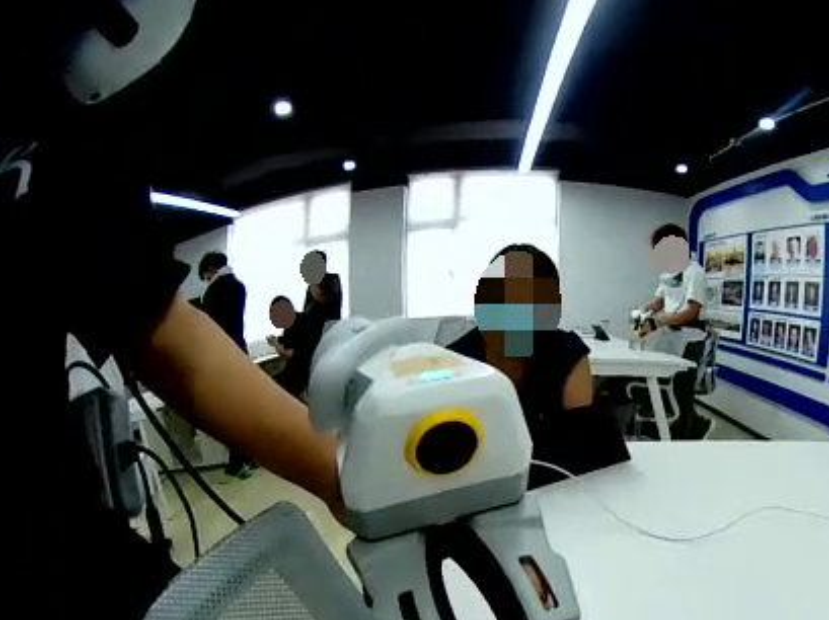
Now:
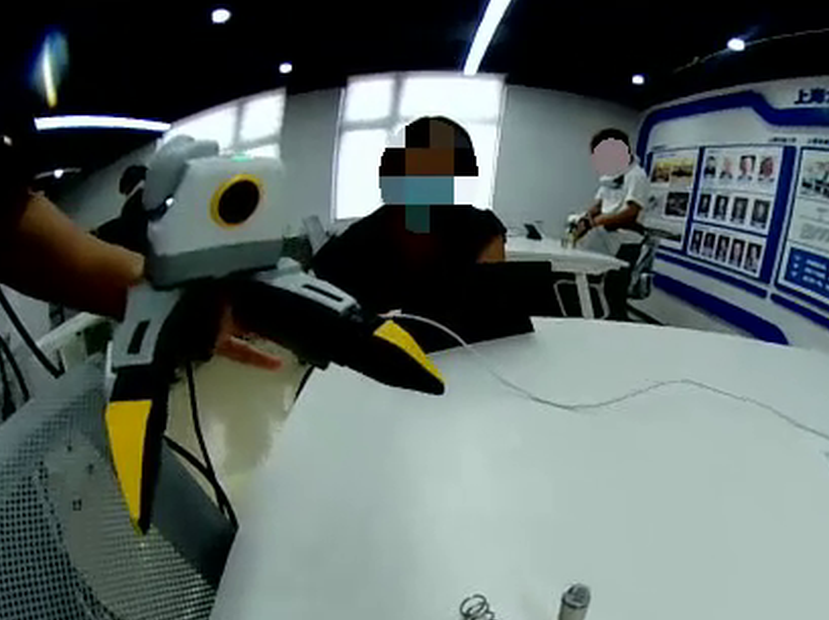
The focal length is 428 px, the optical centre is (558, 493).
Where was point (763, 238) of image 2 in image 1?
[816, 321]
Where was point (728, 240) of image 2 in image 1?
[784, 326]
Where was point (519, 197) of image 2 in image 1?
[582, 294]
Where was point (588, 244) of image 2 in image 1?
[655, 343]
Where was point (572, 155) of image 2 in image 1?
[626, 247]
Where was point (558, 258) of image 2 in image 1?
[629, 362]
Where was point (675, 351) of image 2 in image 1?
[755, 469]
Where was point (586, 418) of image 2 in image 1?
[692, 550]
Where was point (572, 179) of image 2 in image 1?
[628, 269]
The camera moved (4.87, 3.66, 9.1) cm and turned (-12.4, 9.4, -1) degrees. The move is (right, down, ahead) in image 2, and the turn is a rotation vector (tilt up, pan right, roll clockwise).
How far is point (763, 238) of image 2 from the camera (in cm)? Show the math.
Same point in image 1: (816, 321)
Lens distortion: too large to triangulate
Depth ≈ 233.8 cm
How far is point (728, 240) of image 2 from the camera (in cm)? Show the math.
Same point in image 1: (784, 326)
Lens distortion: too large to triangulate
Depth ≈ 266.9 cm
